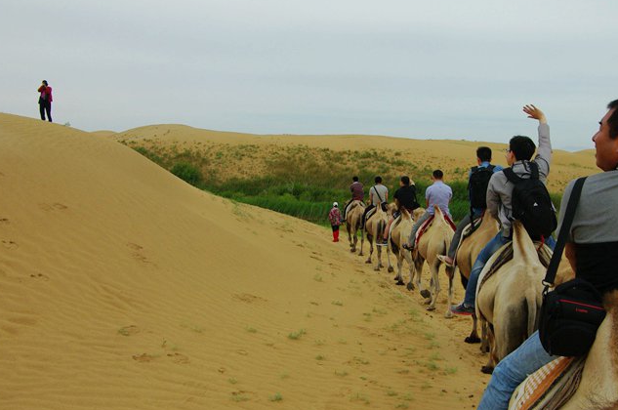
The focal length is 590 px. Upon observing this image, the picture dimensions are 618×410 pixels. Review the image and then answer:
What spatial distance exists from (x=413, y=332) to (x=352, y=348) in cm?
175

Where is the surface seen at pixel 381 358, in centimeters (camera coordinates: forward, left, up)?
(867, -109, -231)

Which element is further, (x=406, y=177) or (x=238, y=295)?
(x=406, y=177)

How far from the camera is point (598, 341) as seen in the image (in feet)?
7.46

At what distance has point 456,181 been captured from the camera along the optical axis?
152 feet

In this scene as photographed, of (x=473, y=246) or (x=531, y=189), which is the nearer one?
(x=531, y=189)

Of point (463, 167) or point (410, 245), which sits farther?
point (463, 167)

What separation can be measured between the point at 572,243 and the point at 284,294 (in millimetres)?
9597

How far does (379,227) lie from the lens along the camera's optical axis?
18.2 metres

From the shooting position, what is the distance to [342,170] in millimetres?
53301

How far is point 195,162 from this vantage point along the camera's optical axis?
2357 inches

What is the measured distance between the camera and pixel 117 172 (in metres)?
15.5

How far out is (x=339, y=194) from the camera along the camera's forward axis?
37.5m

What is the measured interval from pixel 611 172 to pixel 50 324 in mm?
7309

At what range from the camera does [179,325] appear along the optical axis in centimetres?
883

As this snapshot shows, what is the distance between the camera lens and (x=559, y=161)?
6075 centimetres

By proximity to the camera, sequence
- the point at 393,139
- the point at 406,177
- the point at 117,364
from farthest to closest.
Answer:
1. the point at 393,139
2. the point at 406,177
3. the point at 117,364

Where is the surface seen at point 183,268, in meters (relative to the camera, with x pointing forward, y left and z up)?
(11.46, 2.35, -1.23)

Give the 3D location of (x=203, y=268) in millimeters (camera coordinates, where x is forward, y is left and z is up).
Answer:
(11874, 2043, -1276)

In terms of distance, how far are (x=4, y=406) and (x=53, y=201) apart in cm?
658

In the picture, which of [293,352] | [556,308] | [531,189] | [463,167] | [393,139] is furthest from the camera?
[393,139]

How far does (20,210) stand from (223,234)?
4702 mm

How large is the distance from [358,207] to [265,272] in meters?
8.81
